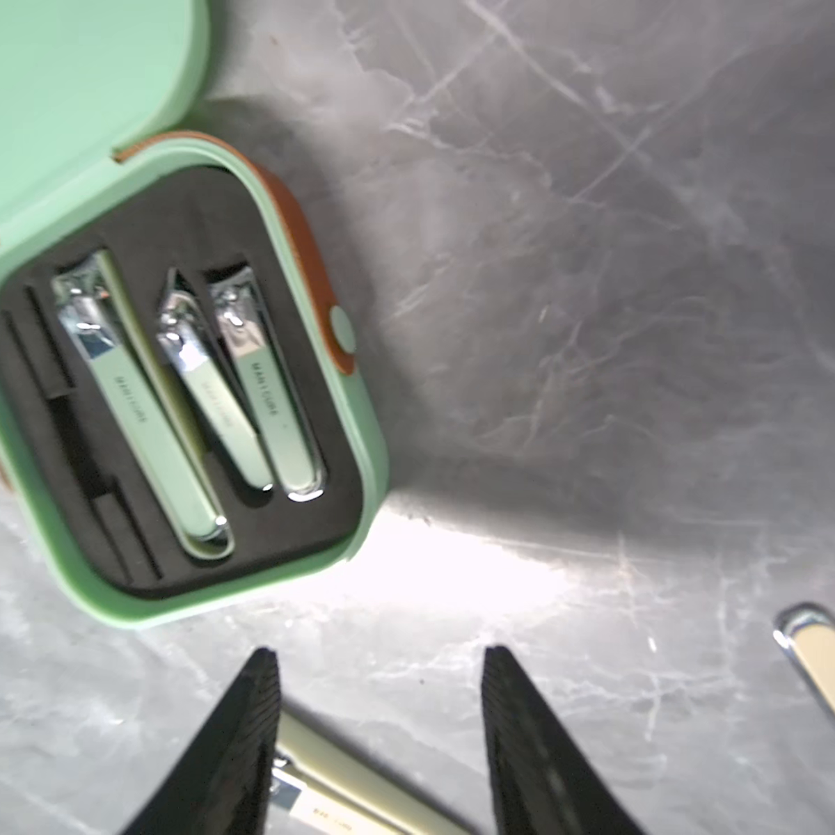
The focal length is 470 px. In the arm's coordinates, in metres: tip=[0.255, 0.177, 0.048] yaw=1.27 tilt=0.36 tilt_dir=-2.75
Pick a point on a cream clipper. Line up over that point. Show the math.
Cream clipper: at (349, 789)
Spot straight below the gripper: (393, 565)
Gap right in the image ≈ -0.011 m
Gap up in the image ≈ -0.067 m
Image right, in the arm's axes = (cos(yaw), sin(yaw)) = (cos(1.27), sin(1.27)) = (0.296, 0.955)
Image up, in the arm's axes = (-sin(yaw), cos(yaw)) = (-0.955, 0.296)
Move = gap right × image right + gap up × image up = -0.011 × (0.296, 0.955) + (-0.067) × (-0.955, 0.296) = (0.061, -0.030) m
Goal = tip + move = (0.255, 0.177) + (0.061, -0.030) = (0.316, 0.147) m
Length of the move = √(0.061² + (-0.030)²) = 0.068 m
Lined up already (within 0.02 m)? 0.068 ≥ 0.02, so no
